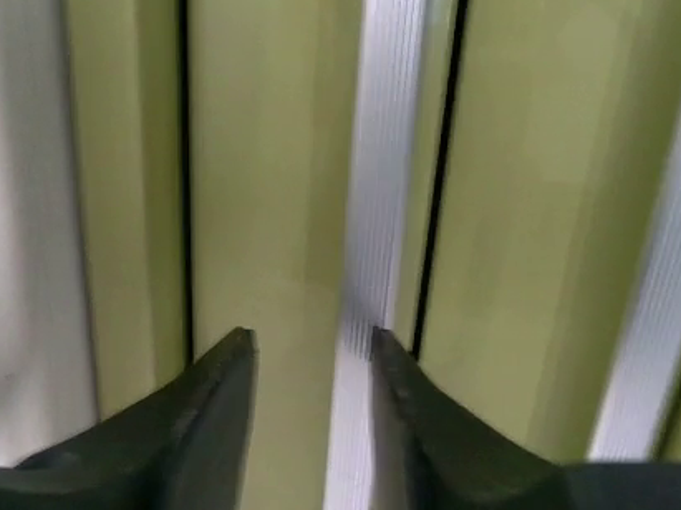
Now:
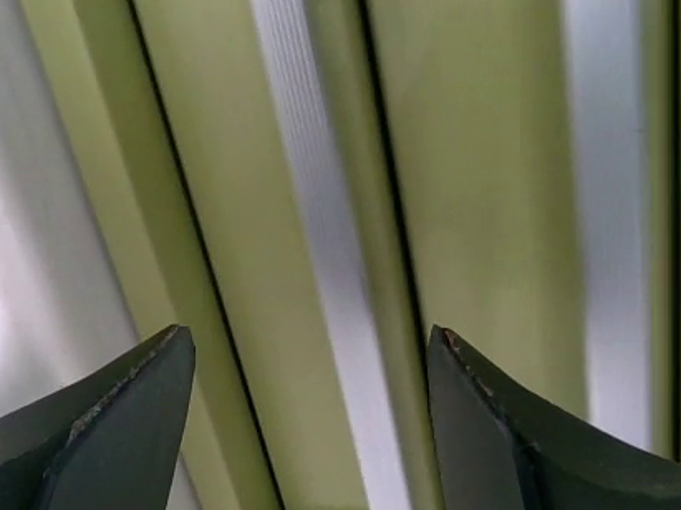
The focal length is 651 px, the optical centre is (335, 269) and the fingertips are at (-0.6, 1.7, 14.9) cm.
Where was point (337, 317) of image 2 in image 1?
[347, 334]
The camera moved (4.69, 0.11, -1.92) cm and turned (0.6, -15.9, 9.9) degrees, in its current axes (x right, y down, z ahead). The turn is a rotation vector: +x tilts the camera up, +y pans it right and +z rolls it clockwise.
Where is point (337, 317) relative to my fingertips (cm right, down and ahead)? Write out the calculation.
Match in image 1: (347, 334)
Lens distortion: small
With the camera's turn undone = (347, 334) rotated by (-0.6, 15.9, -9.9) degrees = (545, 325)
Shift in x = 545 − 337 = 208 px
Pixels from centre = 545 − 335 = 210 px
Depth = (focal length × move right − pixels from centre × move ahead) ÷ shift = (651 × 4.69 − 210 × (-1.92)) ÷ 208 = (3053.19 − (-403.2)) ÷ 208 = 3456.39 ÷ 208 = 16.6 cm
Right of the camera = (x − centre x) × depth ÷ focal length = (337 − 335) × 16.6 ÷ 651 = 0.1 cm
Down from the camera = (y − centre y) × depth ÷ focal length = (317 − 269) × 16.6 ÷ 651 = 1.2 cm
Offset = (right, down, depth) − fingertips = (0.1, 1.2, 16.6) − (-0.6, 1.7, 14.9) = (0.7, -0.5, 1.7) cm
Between the fingers? maybe
